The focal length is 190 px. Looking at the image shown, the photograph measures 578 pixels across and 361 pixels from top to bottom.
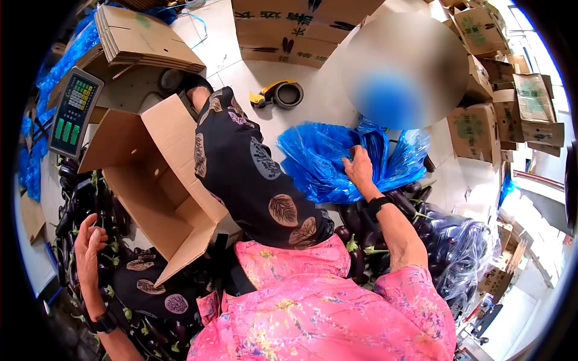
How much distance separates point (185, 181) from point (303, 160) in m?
0.36

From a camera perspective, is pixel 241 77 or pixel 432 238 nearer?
pixel 241 77

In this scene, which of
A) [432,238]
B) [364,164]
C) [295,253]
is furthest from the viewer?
[432,238]

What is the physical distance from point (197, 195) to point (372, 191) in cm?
38.8

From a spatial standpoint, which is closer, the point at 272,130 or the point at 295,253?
the point at 295,253

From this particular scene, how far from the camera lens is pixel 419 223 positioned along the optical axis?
2.204 feet

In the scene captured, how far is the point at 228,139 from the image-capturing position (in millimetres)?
200

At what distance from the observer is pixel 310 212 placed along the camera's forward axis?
0.35m

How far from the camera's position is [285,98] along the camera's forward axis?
1.821ft

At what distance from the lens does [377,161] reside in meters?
0.59

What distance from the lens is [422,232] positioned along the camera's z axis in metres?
0.70

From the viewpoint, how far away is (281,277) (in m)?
0.31

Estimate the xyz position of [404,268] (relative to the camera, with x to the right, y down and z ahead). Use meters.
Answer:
(0.183, 0.141, 0.257)

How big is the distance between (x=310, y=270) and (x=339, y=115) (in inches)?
20.99

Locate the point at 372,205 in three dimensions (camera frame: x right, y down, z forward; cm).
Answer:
(18.5, 4.8, 42.6)

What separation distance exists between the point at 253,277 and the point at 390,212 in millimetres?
312

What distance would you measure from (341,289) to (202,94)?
598 millimetres

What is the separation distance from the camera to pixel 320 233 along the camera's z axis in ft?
1.22

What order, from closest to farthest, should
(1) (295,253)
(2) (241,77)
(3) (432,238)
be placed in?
1. (1) (295,253)
2. (2) (241,77)
3. (3) (432,238)

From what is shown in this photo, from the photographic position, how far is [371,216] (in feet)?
1.42

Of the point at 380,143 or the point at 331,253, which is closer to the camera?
the point at 331,253

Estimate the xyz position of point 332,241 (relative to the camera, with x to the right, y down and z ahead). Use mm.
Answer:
(81, 124, 403)

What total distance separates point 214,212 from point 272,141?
1.186ft
